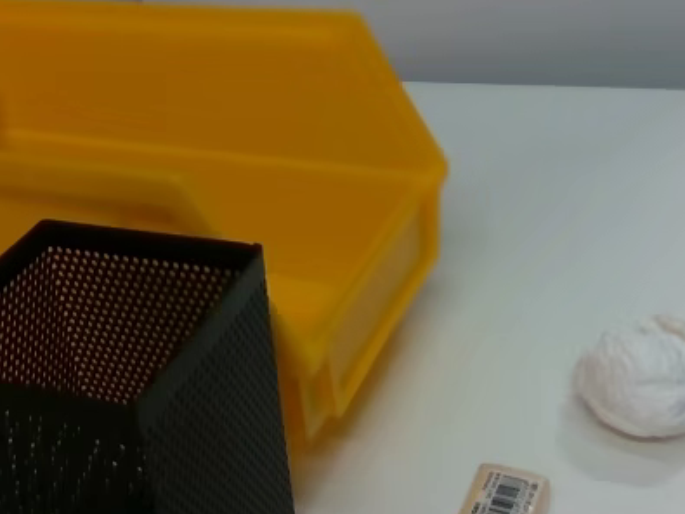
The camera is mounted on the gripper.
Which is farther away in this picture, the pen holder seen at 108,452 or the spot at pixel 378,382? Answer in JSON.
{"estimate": "spot at pixel 378,382"}
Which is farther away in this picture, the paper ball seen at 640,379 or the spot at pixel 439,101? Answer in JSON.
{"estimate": "spot at pixel 439,101"}
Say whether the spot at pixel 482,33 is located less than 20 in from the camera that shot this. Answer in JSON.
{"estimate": false}
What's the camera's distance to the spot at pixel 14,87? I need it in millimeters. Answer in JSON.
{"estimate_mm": 468}
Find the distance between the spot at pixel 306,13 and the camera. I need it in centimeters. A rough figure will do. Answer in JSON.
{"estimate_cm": 41}
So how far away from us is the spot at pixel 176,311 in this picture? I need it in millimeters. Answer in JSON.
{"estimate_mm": 298}
